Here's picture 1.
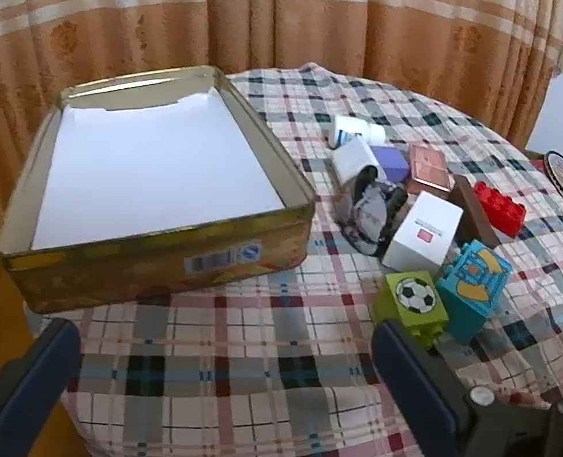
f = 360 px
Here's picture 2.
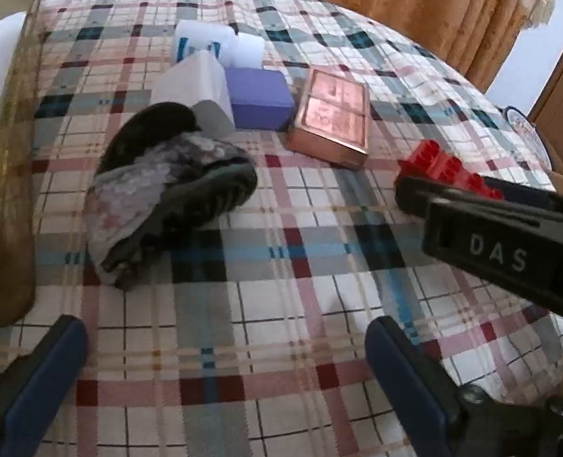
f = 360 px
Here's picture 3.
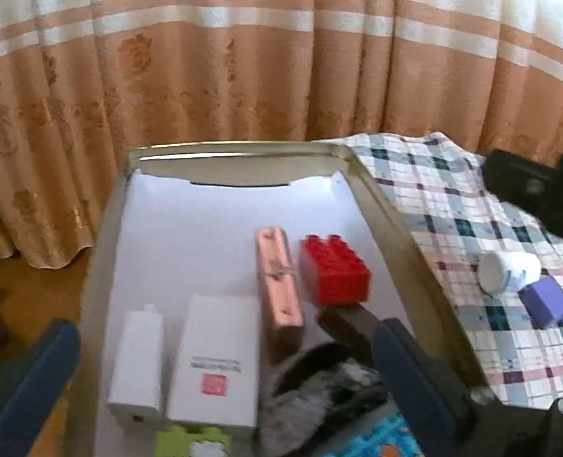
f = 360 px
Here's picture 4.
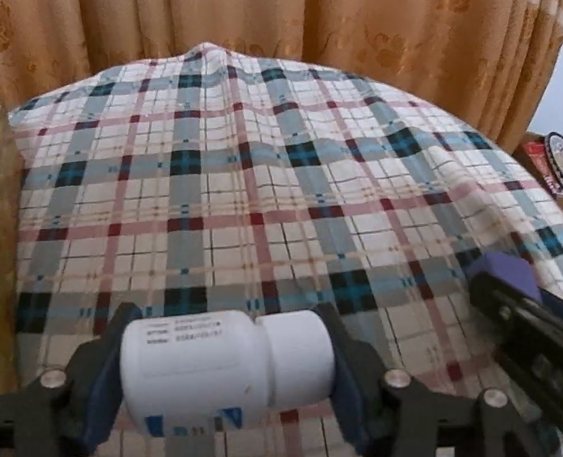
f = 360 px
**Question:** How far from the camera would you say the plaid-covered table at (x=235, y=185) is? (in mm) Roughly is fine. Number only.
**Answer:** 214

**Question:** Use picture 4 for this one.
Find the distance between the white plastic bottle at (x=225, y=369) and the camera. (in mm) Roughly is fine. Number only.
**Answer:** 81

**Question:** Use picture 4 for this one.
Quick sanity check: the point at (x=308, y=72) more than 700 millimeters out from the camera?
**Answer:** No

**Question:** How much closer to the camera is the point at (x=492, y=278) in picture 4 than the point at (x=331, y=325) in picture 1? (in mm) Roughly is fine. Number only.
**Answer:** 59

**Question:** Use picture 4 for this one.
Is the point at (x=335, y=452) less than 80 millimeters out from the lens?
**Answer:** No

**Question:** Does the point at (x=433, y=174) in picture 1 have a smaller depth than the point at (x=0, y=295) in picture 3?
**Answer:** Yes

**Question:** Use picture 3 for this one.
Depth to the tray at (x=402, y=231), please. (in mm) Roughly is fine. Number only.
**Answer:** 232

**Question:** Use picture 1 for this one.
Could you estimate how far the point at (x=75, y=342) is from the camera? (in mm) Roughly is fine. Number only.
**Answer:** 89

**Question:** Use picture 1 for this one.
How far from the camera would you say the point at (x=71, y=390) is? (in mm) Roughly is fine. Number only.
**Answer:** 150

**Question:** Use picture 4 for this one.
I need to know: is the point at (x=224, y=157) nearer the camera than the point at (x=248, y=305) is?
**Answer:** No

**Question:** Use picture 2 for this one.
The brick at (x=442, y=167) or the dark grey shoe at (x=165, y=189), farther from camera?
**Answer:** brick

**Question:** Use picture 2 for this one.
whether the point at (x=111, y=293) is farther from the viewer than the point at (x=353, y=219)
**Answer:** No

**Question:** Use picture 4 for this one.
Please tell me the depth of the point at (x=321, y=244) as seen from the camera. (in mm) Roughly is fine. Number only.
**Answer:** 190

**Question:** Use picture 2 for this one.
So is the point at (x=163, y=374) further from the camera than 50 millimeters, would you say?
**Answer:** Yes

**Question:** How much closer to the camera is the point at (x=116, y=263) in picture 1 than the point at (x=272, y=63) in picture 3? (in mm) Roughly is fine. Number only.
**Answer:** 385

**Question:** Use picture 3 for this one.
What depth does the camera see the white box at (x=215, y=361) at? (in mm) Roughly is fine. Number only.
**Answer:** 160

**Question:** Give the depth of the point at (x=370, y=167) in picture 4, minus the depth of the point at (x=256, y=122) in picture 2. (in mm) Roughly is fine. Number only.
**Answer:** 54

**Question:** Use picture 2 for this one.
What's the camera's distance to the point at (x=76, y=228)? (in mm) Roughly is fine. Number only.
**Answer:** 127

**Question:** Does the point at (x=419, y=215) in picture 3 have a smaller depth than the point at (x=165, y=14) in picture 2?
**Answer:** No

